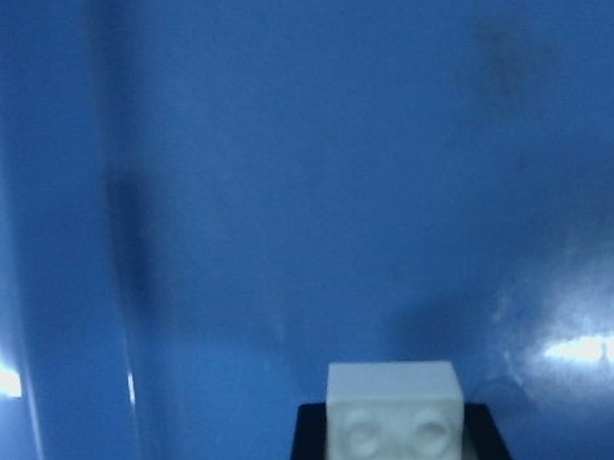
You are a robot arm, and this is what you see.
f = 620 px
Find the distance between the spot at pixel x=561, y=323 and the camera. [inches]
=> 6.9 inches
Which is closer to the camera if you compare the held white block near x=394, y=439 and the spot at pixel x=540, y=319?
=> the held white block near x=394, y=439
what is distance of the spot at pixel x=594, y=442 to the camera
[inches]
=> 7.2 inches
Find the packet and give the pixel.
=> not in view
